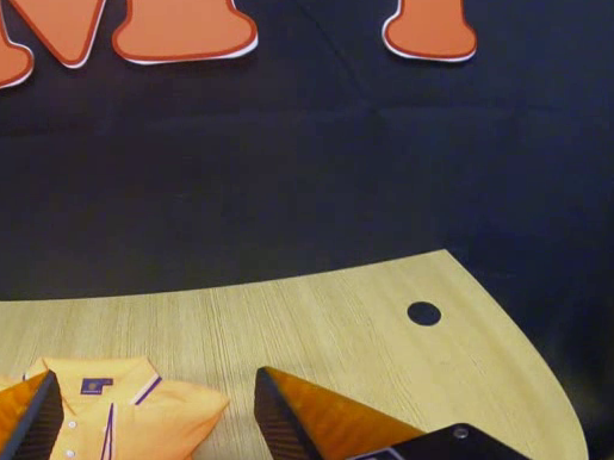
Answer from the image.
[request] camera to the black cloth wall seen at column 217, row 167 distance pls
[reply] About 44.5 centimeters from the camera.
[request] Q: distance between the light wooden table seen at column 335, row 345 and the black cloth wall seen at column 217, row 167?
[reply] Looks like 30.2 centimeters.
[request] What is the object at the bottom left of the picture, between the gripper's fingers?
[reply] It is a light orange polo shirt with a collar.
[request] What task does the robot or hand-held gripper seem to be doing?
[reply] Handling or folding a shirt
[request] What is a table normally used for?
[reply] It is used for holding things up on a flat surface so people can work or eat at it.
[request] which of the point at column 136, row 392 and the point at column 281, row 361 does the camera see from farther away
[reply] The point at column 281, row 361 is further.
